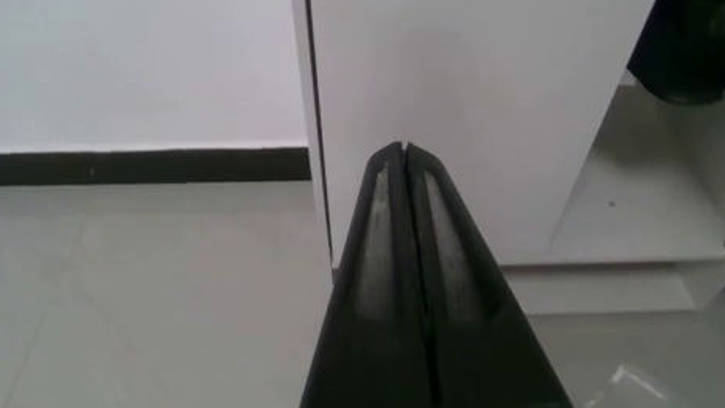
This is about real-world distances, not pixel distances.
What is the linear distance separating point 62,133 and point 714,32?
2.083 ft

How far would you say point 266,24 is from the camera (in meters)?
0.496

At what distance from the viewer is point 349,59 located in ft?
0.958

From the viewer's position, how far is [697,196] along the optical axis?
49.4cm

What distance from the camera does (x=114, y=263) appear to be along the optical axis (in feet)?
1.908

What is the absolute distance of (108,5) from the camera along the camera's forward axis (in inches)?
18.89

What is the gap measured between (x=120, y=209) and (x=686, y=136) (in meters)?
0.642

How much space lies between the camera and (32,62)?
52.1cm

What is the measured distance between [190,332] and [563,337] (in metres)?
0.389

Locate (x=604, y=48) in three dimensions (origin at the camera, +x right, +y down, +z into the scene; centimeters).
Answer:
(14.0, -9.1, 29.4)

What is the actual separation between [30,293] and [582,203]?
58.9 cm

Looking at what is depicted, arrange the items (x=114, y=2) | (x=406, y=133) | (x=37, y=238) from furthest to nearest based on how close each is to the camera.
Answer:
(x=37, y=238)
(x=114, y=2)
(x=406, y=133)

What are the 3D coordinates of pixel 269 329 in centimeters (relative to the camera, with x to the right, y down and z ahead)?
(-9.8, 13.0, 53.9)

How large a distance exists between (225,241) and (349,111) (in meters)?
0.331

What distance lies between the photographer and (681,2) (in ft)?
1.091

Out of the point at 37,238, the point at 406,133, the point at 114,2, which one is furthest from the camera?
the point at 37,238

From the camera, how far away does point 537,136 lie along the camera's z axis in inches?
13.58

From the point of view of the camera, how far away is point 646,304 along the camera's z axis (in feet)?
1.826

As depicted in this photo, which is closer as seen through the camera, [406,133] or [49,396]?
[406,133]

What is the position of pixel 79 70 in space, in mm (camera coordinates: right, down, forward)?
(-298, -141, 530)

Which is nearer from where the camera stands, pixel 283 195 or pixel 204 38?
pixel 204 38

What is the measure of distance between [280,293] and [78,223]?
0.266m

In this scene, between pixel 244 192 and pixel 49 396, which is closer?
pixel 49 396
